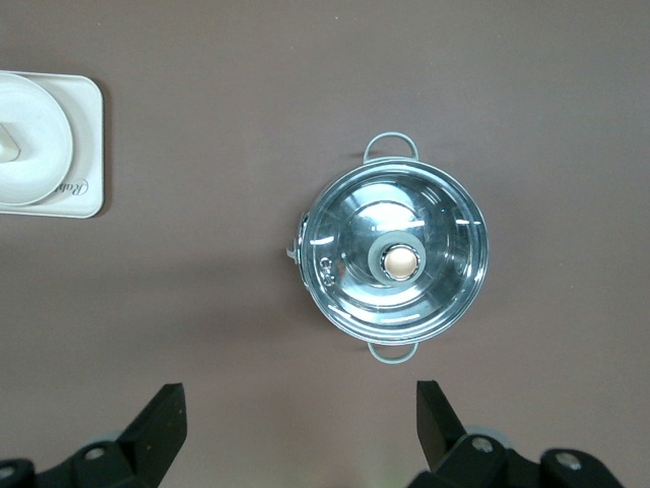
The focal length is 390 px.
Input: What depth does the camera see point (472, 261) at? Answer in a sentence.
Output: In camera coordinates, point (472, 261) has a depth of 21 inches.
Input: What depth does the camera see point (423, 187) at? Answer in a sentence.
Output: In camera coordinates, point (423, 187) has a depth of 21 inches.
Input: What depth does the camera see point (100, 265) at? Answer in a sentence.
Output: In camera coordinates, point (100, 265) has a depth of 26 inches.
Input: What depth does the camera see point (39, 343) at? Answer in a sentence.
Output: In camera coordinates, point (39, 343) has a depth of 26 inches.
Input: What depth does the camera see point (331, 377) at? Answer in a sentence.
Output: In camera coordinates, point (331, 377) has a depth of 26 inches.
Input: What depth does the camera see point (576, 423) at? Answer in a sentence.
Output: In camera coordinates, point (576, 423) has a depth of 26 inches.
